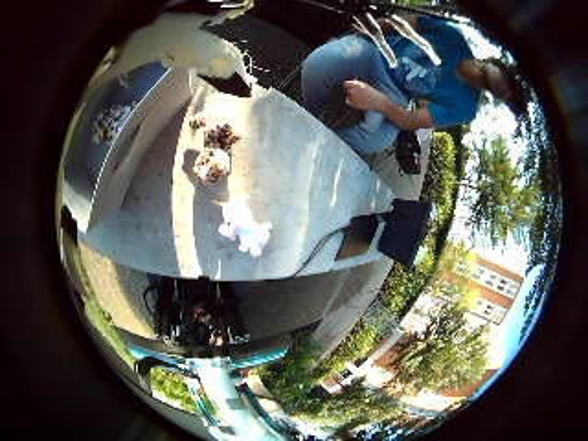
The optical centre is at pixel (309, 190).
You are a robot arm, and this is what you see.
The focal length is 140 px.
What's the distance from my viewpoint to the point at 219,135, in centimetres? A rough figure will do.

22cm

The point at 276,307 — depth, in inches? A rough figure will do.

49in

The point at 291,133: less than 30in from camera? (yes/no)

yes

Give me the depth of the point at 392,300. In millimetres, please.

3453mm

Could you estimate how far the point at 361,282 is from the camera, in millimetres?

2351mm

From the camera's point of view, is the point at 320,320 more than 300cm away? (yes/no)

no

